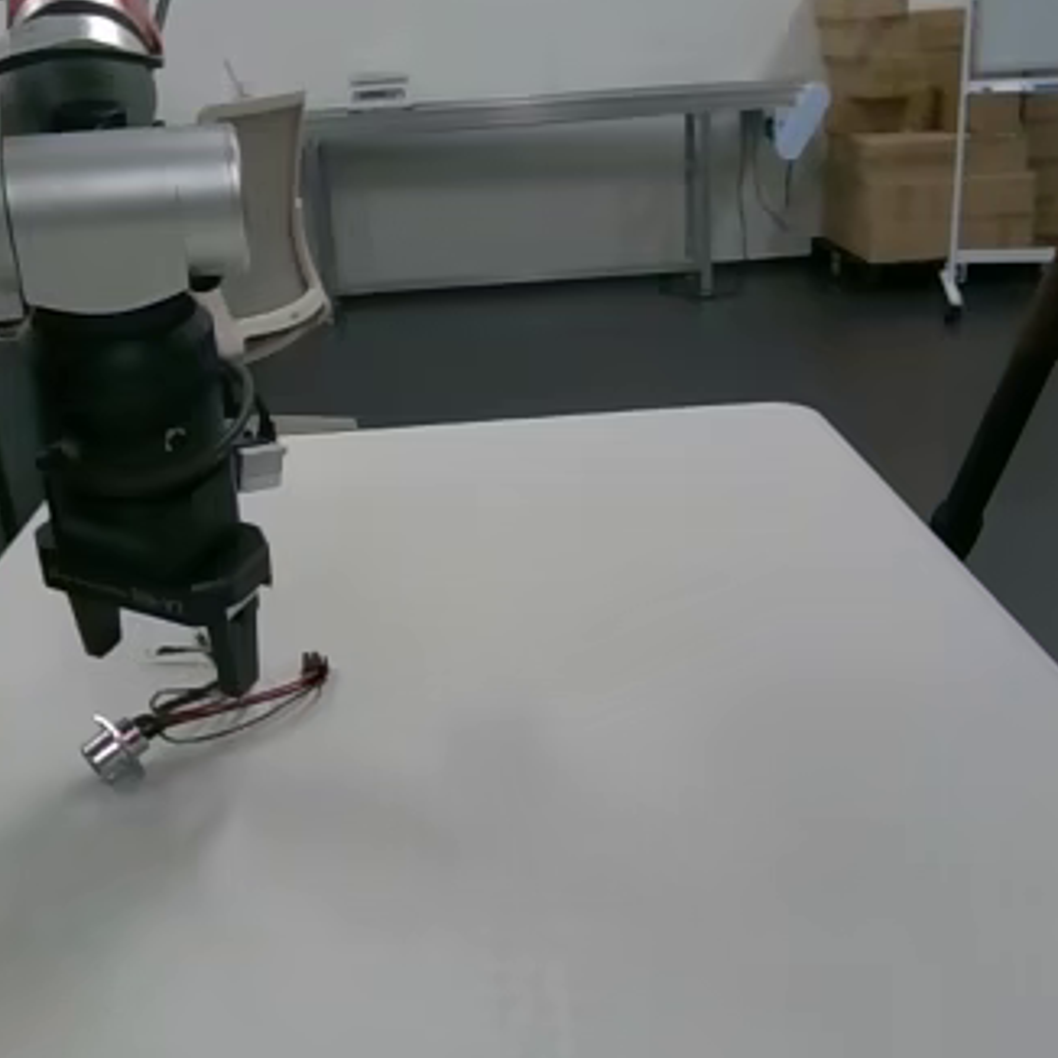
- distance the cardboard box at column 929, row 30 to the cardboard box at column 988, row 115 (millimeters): 379
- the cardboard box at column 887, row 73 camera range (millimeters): 4607
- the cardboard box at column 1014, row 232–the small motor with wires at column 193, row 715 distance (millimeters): 4549
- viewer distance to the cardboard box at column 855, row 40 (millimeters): 4580
